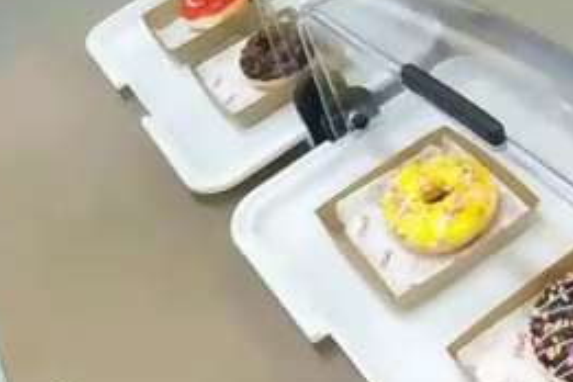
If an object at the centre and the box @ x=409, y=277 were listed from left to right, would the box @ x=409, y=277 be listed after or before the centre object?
after
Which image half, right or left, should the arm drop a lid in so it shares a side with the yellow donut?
right
